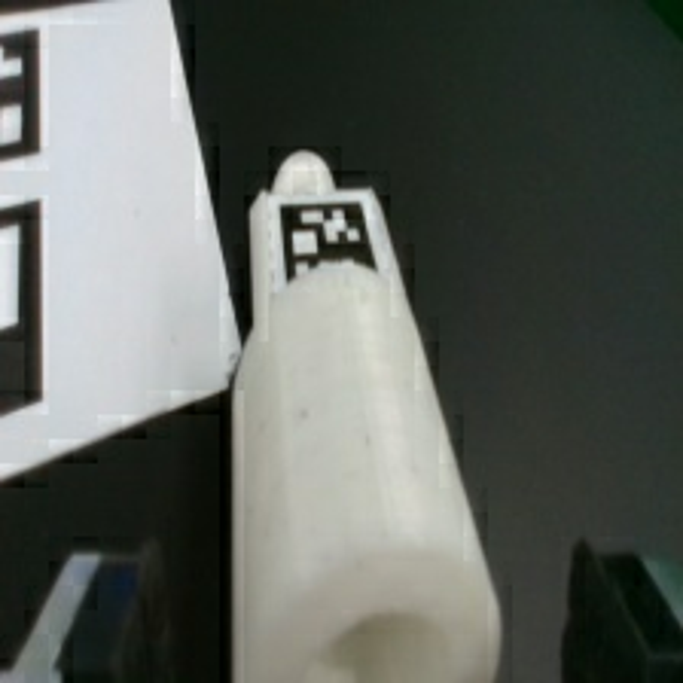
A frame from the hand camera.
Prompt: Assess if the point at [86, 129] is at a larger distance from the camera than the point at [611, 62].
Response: no

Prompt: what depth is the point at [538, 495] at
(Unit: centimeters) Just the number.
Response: 12.6

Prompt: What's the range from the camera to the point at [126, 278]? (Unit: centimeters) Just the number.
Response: 14.1

